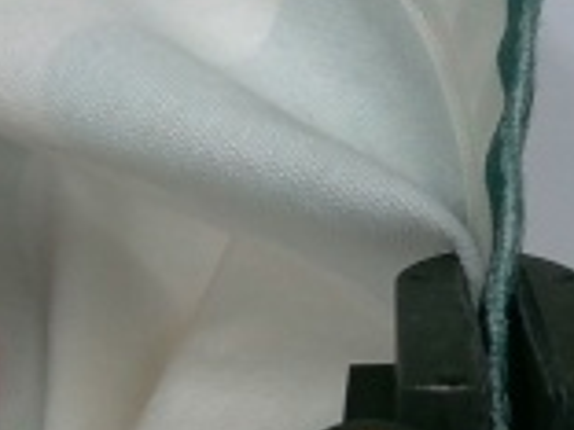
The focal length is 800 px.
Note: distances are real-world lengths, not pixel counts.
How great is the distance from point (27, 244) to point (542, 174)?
155 millimetres

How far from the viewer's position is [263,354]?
21.1 centimetres

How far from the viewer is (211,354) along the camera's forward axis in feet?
0.69

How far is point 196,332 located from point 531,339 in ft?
0.46

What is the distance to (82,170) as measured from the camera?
234mm

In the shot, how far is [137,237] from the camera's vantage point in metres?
0.23

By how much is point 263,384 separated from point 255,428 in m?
0.01

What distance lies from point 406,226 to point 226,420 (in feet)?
0.32

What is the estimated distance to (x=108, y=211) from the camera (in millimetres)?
229

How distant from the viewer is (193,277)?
0.22 meters

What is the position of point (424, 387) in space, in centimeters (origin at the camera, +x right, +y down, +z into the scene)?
(1.3, 1.7, 7.6)

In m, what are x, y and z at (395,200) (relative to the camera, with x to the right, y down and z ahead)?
(0.017, -0.002, 0.125)

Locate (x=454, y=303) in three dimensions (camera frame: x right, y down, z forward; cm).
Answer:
(2.0, 1.0, 9.3)

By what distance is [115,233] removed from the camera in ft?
0.74

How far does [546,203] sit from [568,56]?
60 millimetres

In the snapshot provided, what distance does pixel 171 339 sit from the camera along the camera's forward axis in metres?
0.22

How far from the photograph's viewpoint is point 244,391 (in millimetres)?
206
